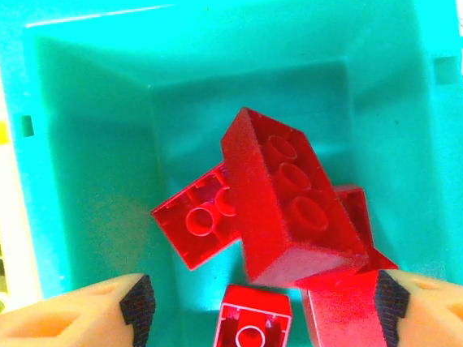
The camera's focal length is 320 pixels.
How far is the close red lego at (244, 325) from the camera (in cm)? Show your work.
Actual span ≈ 3.1 cm
Opposite edges: (217, 321), (288, 334)
Apparent span = √((288 - 217)² + (334 - 321)²) = 72 px
Distance = focal length × actual span / apparent span = 320 × 3.1 / 72 = 13.8 cm
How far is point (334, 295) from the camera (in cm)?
10.9
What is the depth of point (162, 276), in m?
0.151
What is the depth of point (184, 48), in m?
0.116
